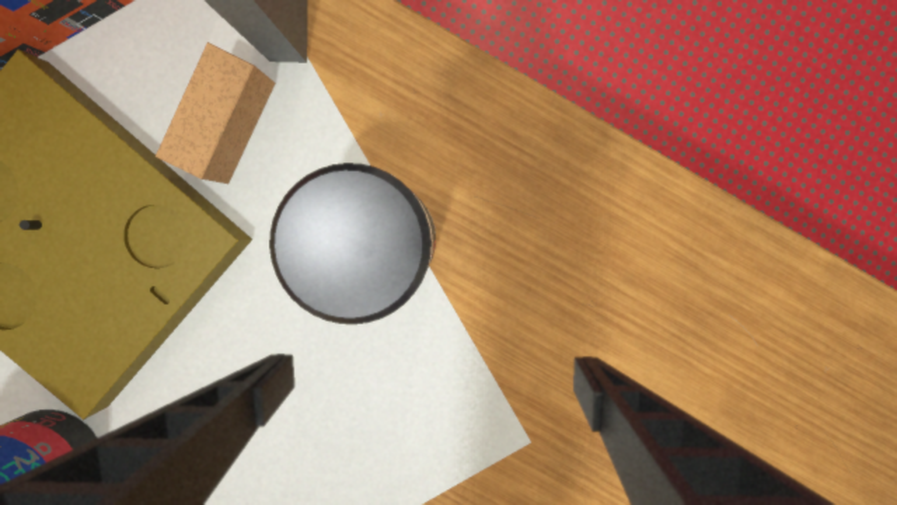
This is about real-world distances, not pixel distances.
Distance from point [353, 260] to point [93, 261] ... 19.9 cm
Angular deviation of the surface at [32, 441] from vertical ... 0°
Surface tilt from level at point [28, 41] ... 90°
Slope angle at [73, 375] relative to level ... 0°
